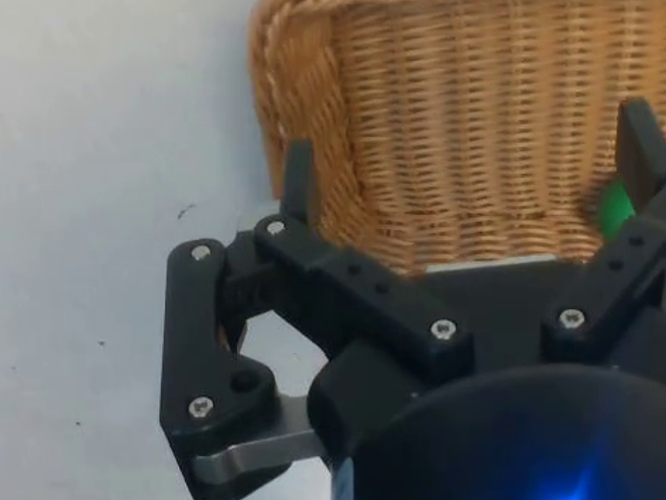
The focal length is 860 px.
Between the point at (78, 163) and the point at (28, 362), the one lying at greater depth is the point at (28, 362).
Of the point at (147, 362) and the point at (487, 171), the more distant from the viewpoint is the point at (147, 362).
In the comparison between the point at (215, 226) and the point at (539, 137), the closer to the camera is the point at (539, 137).
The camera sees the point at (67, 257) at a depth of 0.53 m.
